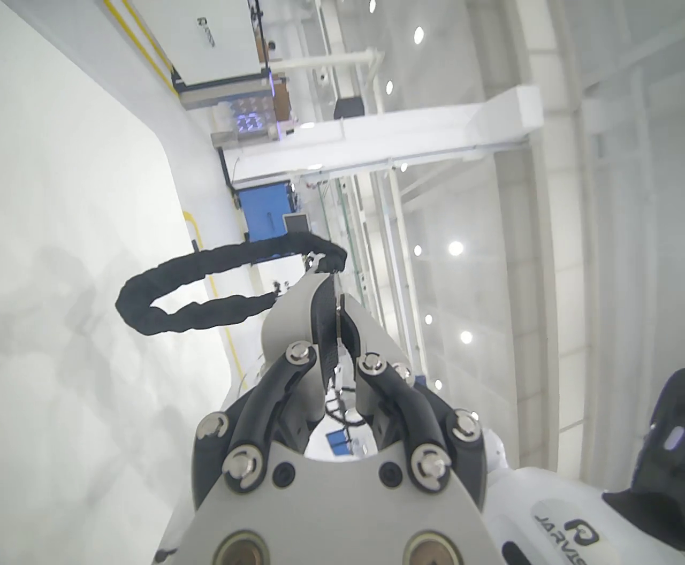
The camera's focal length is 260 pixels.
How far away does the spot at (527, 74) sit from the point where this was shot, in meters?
3.983 m.
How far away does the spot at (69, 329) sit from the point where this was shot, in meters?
0.233 m.
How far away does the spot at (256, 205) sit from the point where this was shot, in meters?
4.413 m.
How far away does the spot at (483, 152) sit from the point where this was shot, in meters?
4.776 m.
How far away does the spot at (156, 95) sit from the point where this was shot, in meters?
2.214 m.
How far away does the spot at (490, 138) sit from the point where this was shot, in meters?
4.387 m.
